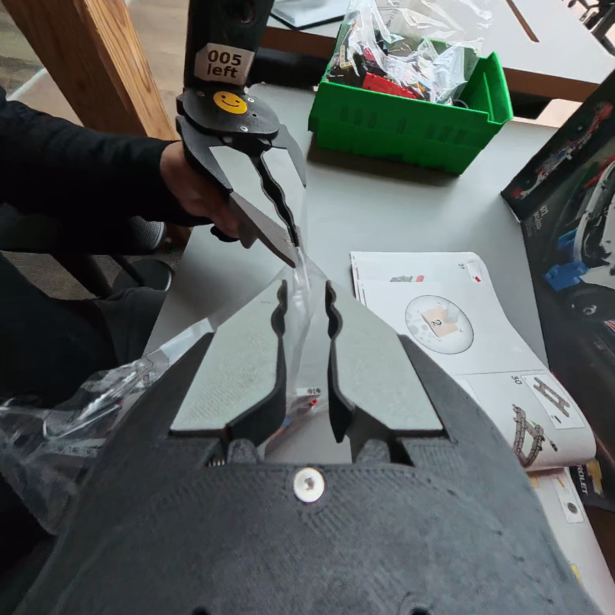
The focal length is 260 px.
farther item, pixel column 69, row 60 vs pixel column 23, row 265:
Pixel column 23, row 265.
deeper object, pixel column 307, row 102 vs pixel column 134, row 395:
Pixel column 307, row 102.
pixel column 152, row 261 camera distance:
44 inches.
